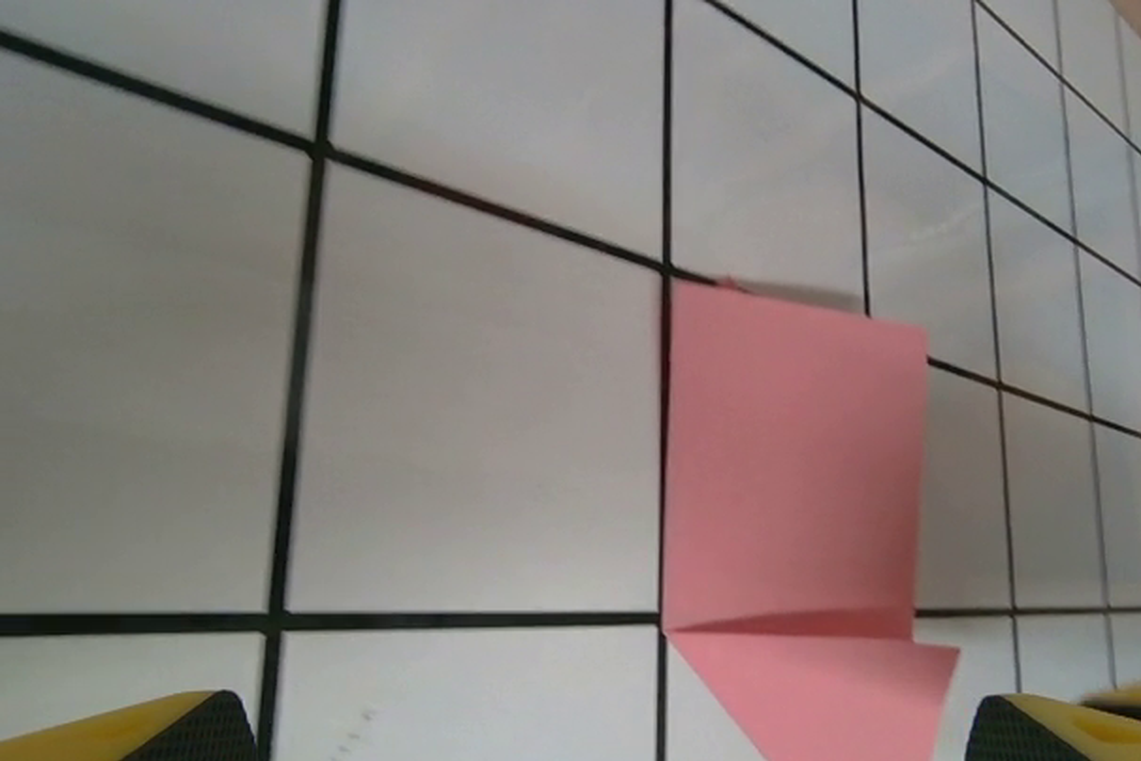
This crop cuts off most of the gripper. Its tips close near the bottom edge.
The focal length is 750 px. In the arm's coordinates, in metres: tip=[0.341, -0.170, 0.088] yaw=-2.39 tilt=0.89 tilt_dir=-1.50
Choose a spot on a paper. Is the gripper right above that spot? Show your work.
Paper: at (797, 400)
Where the gripper would land: (378, 675)
Gap right in the picture ≈ 0.135 m
Gap up in the picture ≈ 0.080 m
Picture right, in the arm's axes = (cos(yaw), sin(yaw)) = (cos(-2.39), sin(-2.39)) = (-0.731, -0.683)
Picture up, in the arm's axes = (-sin(yaw), cos(yaw)) = (0.683, -0.731)
Move = gap right × picture right + gap up × picture up = 0.135 × (-0.731, -0.683) + 0.080 × (0.683, -0.731) = (-0.044, -0.151) m
New position = tip + move = (0.341, -0.170) + (-0.044, -0.151) = (0.297, -0.321) m
Distance to move = √((-0.044)² + (-0.151)²) = 0.157 m
Lined up (within 0.02 m)? 0.157 ≥ 0.02, so no
